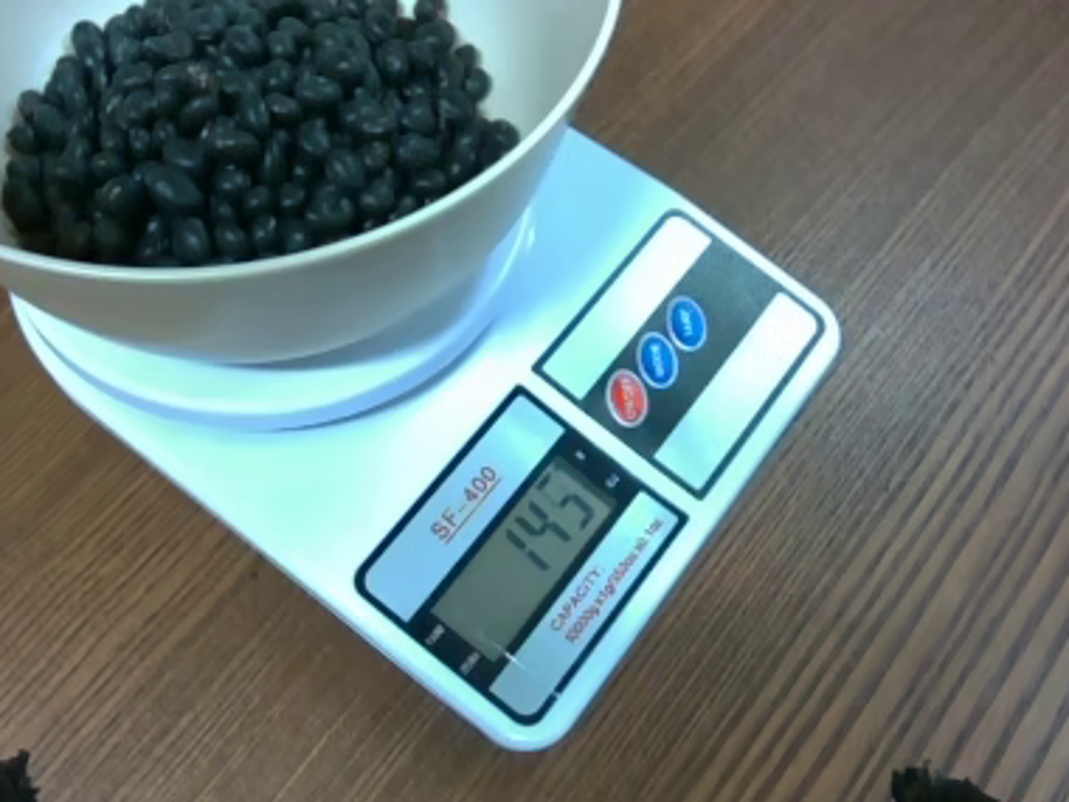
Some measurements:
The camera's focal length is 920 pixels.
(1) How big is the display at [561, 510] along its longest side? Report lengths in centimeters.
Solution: about 5.1 centimeters
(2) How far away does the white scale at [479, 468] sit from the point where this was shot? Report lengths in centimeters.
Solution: about 23.0 centimeters
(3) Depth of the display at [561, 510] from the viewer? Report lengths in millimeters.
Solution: about 230 millimeters
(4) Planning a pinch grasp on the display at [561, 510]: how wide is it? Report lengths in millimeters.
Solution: about 20 millimeters
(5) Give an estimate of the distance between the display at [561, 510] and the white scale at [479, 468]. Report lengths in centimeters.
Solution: about 2.3 centimeters
